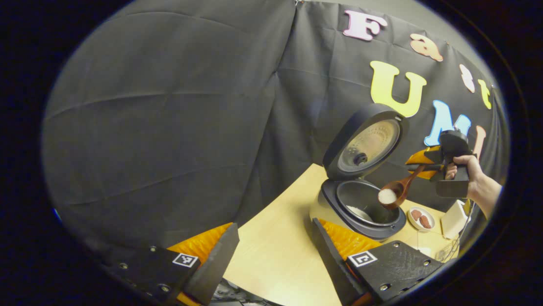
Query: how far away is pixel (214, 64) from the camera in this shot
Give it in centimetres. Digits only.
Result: 55.0
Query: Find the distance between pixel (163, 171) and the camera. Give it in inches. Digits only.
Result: 21.8
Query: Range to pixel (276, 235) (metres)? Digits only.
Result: 0.377
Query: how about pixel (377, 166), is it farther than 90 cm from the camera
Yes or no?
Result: no
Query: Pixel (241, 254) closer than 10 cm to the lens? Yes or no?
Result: no
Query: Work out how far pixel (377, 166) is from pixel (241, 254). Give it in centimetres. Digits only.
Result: 50.4
